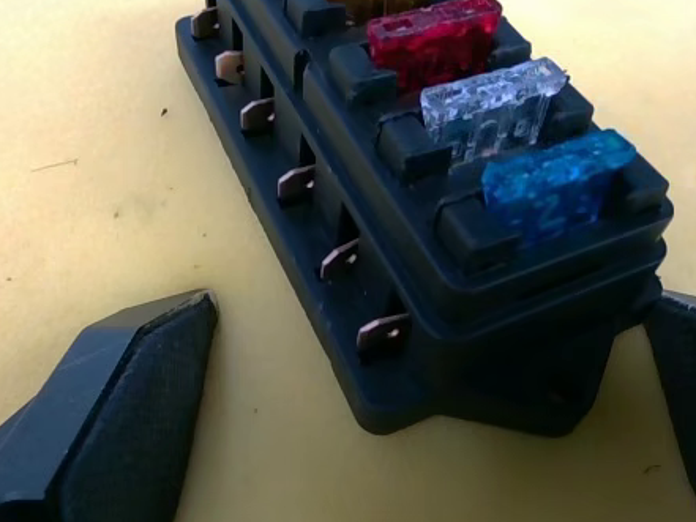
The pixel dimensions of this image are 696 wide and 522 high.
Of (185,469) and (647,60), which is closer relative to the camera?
(185,469)

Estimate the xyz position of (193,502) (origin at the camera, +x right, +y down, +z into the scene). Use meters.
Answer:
(-0.021, 0.033, 0.085)

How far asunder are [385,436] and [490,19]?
65mm

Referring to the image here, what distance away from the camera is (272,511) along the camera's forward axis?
0.280 feet

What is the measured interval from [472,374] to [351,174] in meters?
0.033

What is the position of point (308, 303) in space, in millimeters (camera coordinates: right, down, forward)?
(-6, 7, 95)

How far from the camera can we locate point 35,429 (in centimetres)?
6.2

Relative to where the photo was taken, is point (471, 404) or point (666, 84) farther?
point (666, 84)

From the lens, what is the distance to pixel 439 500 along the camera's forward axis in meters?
0.088

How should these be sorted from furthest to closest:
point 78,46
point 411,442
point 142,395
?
point 78,46 > point 411,442 > point 142,395

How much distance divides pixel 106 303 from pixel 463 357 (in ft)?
0.193

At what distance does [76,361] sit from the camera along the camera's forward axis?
71 millimetres

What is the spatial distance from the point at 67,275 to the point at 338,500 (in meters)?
0.057

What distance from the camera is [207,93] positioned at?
117 mm

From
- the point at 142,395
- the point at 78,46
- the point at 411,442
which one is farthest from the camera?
the point at 78,46

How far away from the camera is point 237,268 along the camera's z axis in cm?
11.0

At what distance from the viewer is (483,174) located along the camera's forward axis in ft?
0.255

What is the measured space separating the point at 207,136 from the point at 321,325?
5.6 cm

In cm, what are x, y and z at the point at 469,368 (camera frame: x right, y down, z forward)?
(1.6, 1.4, 8.2)

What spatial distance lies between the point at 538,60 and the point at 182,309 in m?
0.063

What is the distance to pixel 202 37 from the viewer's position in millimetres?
126

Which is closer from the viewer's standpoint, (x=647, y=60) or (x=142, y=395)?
(x=142, y=395)

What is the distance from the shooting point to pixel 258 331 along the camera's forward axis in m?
0.103
